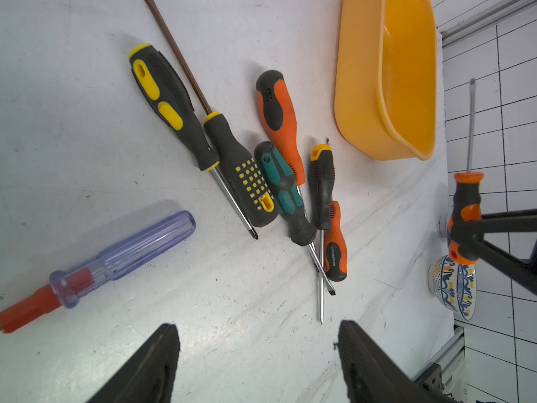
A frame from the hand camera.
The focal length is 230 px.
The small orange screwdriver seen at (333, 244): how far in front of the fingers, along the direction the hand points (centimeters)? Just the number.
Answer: 13.8
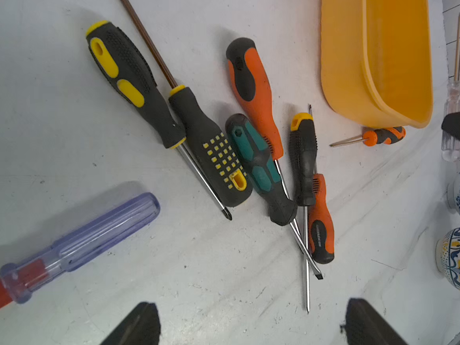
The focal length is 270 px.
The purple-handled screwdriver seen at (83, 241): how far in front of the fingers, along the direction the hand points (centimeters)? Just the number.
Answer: 5.1
